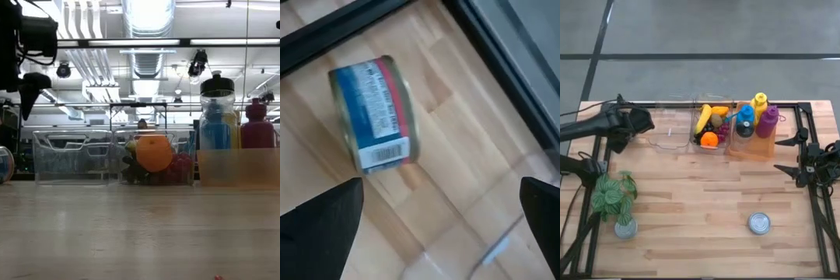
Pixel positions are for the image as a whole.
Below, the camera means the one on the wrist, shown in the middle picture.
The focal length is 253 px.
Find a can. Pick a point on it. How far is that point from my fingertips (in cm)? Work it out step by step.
Where the fingertips would meet: pixel (444, 186), depth ≈ 11.0 cm
Can: pixel (376, 113), depth ≈ 15.5 cm
Ahead = object depth − fingertip depth = 15.5 − 11.0 = 4.5 cm
Right of the fingertips ≈ -3.7 cm
Down from the fingertips ≈ -3.7 cm
Straight-line distance = √(ahead² + right² + down²) = √(4.5² + (-3.7)² + (-3.7)²) = 6.9 cm
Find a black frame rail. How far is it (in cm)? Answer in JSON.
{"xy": [286, 58], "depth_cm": 19.5}
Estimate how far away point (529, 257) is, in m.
0.279
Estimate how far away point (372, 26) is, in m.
0.239
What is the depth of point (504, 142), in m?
0.281
